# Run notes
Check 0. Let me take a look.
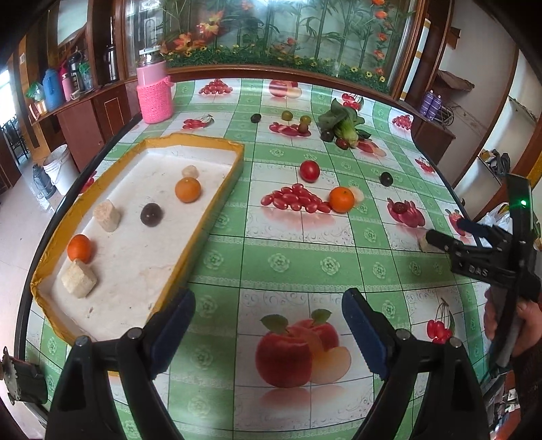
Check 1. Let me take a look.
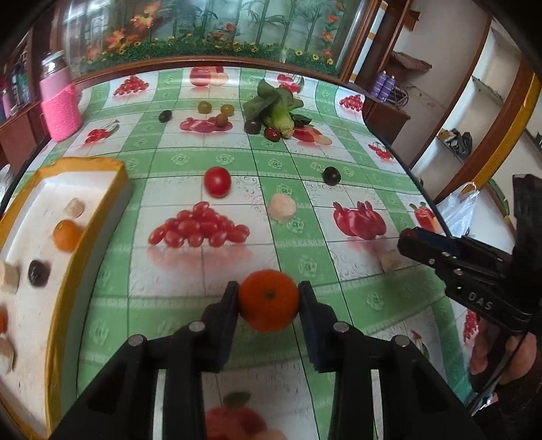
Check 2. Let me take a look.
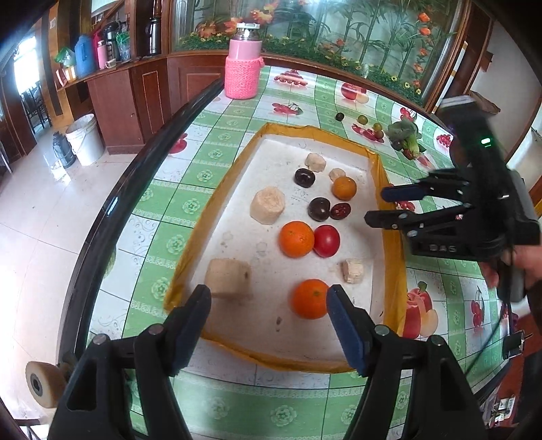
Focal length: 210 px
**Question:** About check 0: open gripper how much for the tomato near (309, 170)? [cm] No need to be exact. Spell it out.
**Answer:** three centimetres

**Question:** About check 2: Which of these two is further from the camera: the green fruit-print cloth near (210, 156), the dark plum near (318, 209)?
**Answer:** the green fruit-print cloth

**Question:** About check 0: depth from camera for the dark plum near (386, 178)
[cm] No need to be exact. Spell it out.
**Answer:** thirty-two centimetres

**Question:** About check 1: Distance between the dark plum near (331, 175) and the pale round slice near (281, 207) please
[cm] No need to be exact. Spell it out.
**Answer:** eleven centimetres

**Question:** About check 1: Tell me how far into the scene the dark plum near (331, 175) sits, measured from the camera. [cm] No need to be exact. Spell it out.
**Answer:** twenty-six centimetres

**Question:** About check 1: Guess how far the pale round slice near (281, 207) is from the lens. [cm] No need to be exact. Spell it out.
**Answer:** twenty centimetres

